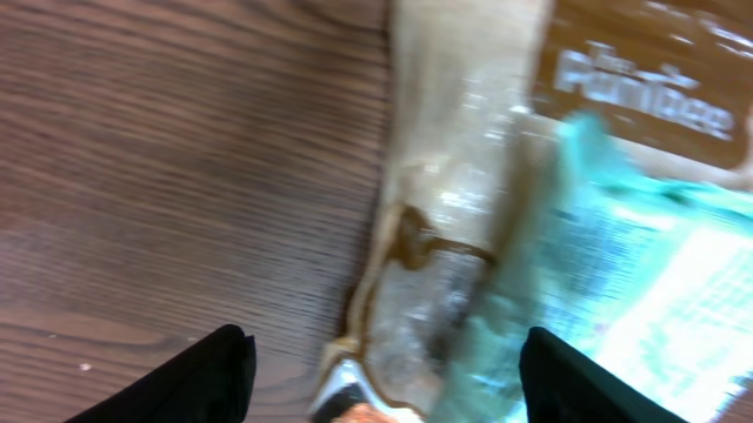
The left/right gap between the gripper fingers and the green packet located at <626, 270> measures 6.0 centimeters right.
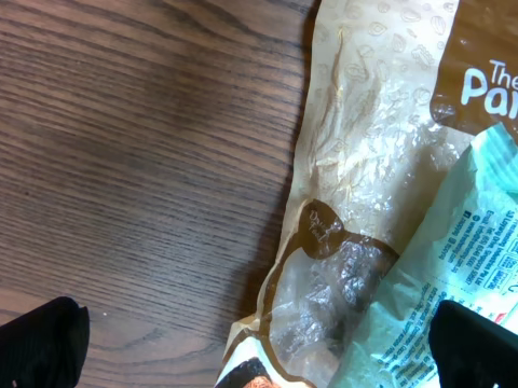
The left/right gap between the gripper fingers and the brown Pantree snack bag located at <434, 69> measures 6.1 centimeters right.
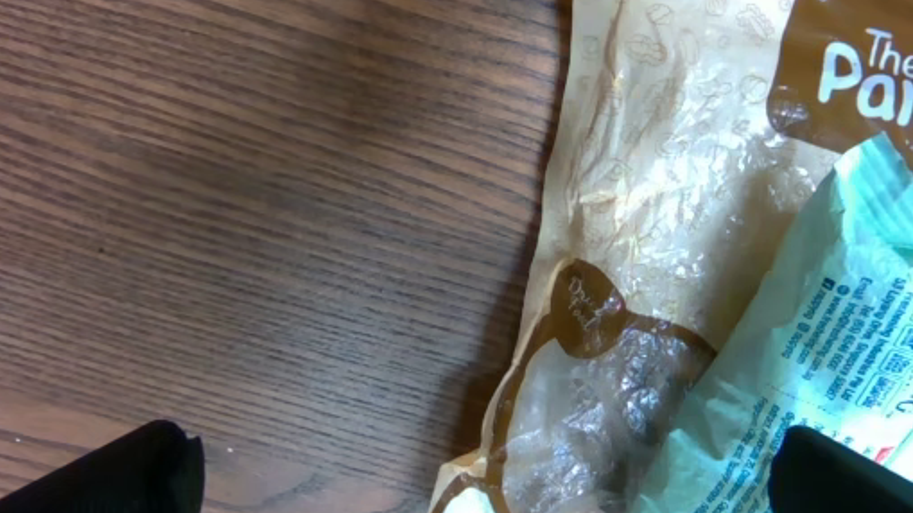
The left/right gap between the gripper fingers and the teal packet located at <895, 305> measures 6.8 centimeters right.
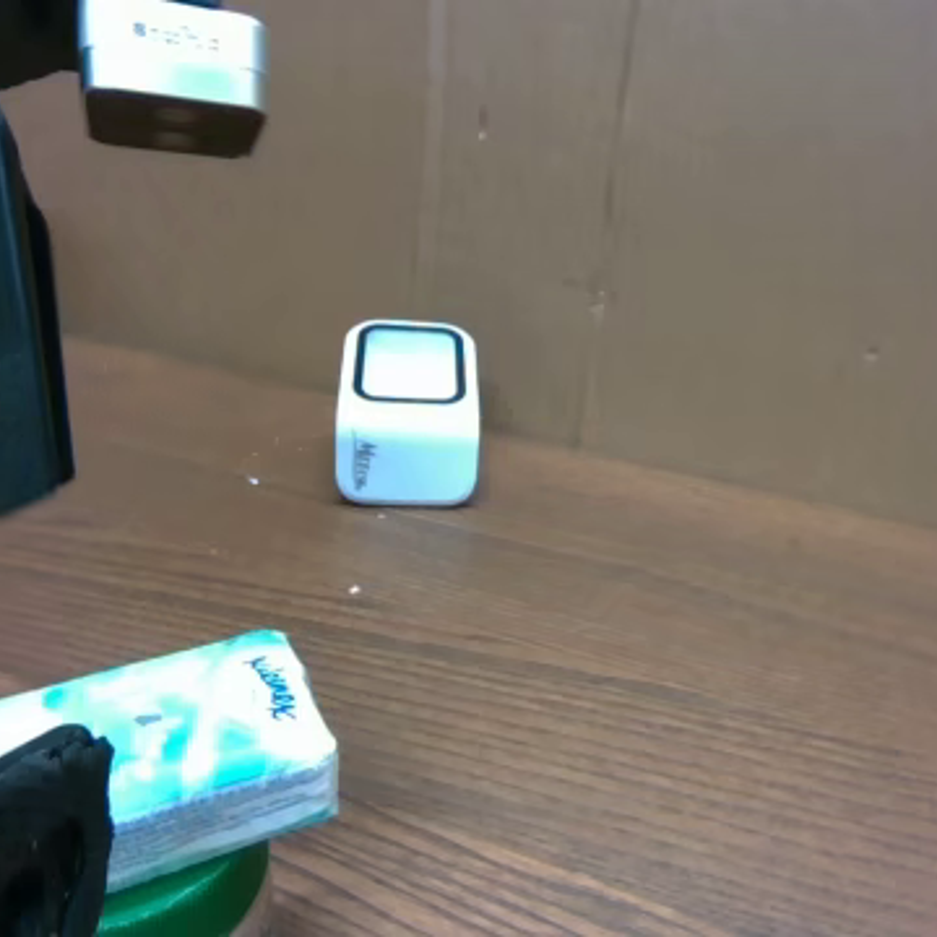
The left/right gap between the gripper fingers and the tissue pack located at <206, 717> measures 8.5 centimeters left.
